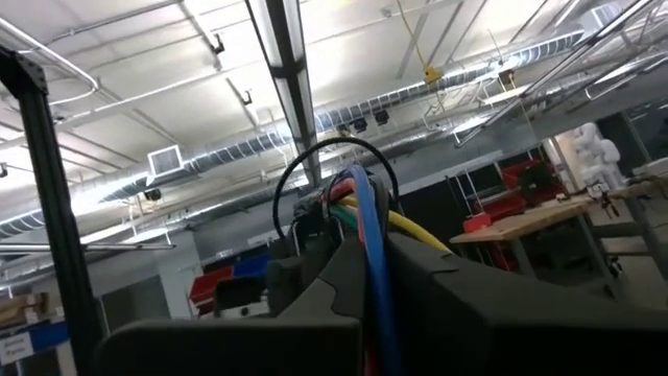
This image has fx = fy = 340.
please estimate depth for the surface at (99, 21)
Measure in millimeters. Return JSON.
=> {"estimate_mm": 2144}
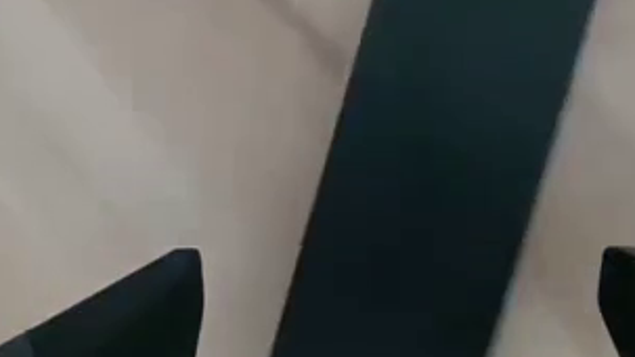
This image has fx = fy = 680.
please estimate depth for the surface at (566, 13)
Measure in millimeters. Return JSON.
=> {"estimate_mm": 160}
